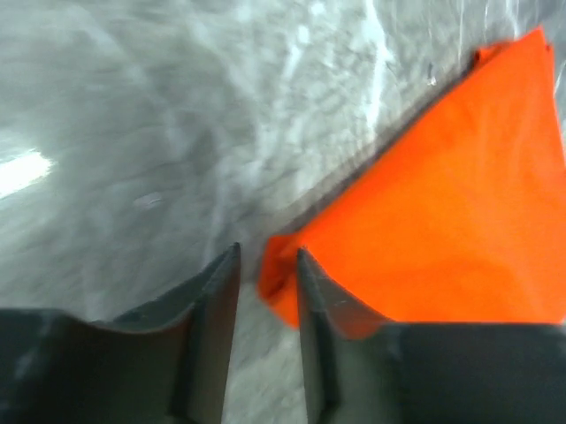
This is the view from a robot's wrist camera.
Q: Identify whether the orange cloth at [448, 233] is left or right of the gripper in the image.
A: Right.
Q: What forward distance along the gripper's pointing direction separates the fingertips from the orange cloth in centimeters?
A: Roughly 4.6 centimeters.
